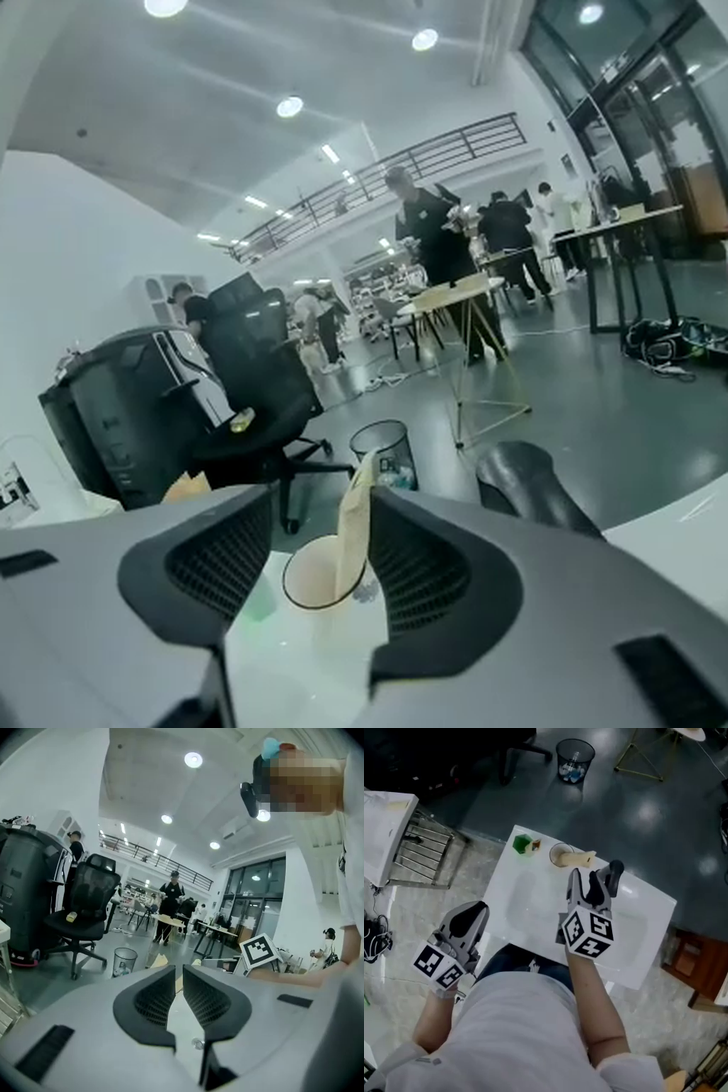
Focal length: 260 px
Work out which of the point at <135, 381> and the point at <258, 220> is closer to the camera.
point at <135, 381>

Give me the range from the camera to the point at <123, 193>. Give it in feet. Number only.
6.5

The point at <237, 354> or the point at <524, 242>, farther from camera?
point at <524, 242>

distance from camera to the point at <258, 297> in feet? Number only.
4.1

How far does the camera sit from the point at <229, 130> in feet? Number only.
12.1

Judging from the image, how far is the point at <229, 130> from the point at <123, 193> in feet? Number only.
10.5

